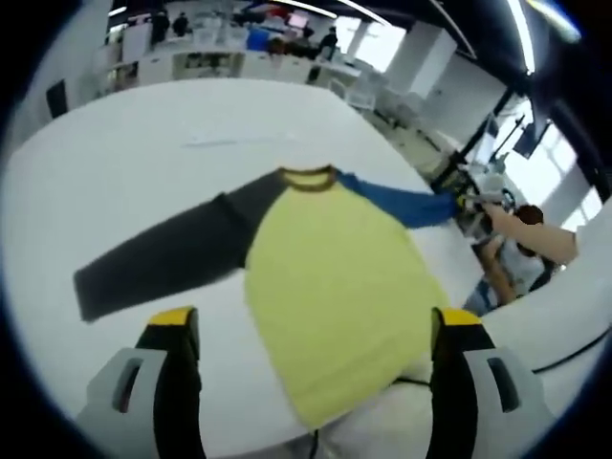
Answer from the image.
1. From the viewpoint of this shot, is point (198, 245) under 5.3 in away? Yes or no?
no
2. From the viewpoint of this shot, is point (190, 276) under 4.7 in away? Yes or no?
no
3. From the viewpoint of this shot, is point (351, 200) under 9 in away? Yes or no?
no
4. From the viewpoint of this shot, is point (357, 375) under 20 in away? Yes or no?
yes
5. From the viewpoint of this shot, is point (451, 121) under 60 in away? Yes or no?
no
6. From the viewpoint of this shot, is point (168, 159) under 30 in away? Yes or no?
yes
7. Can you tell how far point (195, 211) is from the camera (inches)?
11.5 in
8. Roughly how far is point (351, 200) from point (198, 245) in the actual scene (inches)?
12.4 in
